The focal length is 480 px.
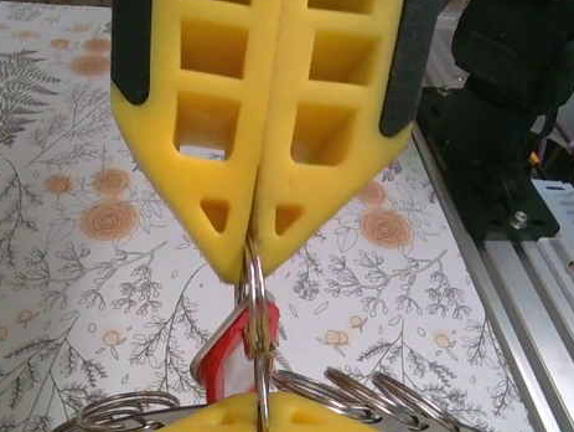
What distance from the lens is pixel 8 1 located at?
0.549m

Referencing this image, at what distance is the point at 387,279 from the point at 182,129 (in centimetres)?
26.7

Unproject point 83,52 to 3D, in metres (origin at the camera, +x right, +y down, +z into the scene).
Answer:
(-0.210, -0.168, 0.491)

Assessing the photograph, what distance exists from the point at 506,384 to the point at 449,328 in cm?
4.5

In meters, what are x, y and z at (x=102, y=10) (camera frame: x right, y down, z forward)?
(-0.217, -0.240, 0.561)

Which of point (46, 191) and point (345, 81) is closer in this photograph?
point (345, 81)

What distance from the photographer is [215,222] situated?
0.279 ft

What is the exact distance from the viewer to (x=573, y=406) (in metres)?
0.285

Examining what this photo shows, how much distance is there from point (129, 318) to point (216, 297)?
55 mm

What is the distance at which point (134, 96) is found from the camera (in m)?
0.075

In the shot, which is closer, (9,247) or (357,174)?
(357,174)

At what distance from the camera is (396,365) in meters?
0.288

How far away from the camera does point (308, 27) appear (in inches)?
3.05

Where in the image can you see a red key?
(225,368)

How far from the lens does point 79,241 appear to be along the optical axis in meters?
0.320

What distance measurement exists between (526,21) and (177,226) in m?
0.270

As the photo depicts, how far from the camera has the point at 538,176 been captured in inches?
18.03
